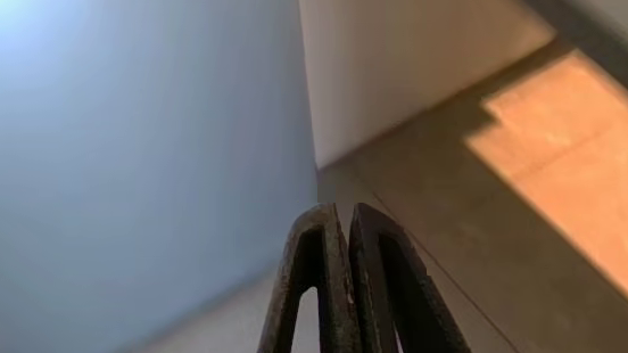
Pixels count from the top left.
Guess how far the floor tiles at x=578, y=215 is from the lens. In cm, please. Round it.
126 cm, roughly.
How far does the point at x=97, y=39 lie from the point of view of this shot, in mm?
769 mm, roughly.
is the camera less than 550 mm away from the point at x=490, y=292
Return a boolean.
False
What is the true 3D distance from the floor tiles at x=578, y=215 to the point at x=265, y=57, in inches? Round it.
They're about 25 in apart.
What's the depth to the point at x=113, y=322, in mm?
Roughly 1081 mm.
